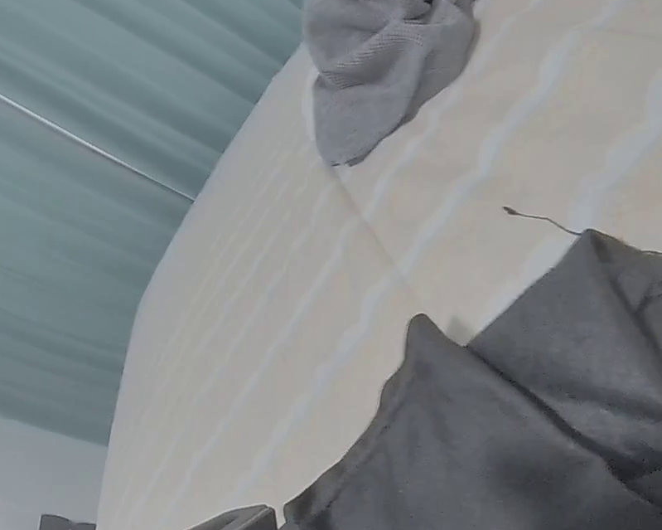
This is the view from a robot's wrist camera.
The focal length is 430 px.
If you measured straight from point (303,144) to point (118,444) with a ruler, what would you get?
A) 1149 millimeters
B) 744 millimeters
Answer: B)
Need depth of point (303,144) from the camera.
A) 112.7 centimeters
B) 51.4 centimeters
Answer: B)
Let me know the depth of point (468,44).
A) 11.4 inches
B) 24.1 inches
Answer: A)
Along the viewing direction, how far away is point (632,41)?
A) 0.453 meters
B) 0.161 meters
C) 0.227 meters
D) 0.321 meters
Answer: B)
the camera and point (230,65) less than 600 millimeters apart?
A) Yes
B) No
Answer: B)
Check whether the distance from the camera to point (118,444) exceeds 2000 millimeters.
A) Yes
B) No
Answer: B)
